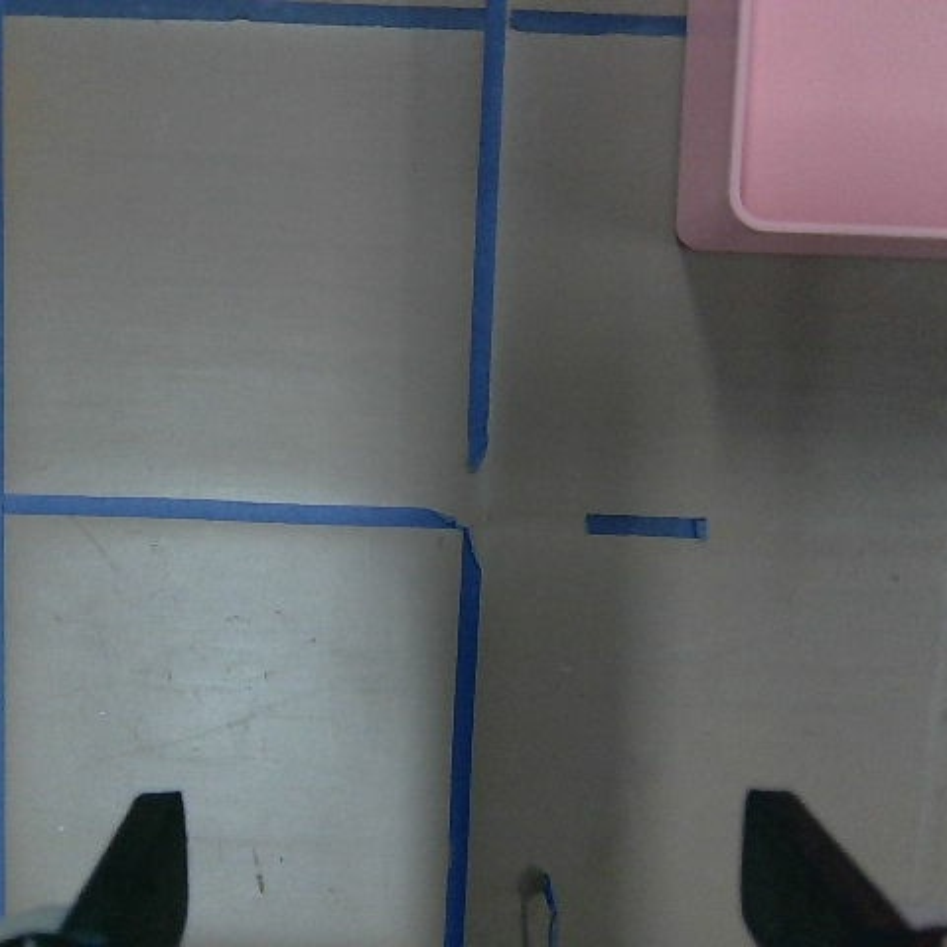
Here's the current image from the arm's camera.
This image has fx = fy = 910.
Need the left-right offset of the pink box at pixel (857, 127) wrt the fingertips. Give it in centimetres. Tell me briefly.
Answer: 20.2 centimeters right or so.
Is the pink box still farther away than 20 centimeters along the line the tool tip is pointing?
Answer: yes
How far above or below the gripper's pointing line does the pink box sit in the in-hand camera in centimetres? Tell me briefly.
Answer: Around 19.2 centimeters up, I think.
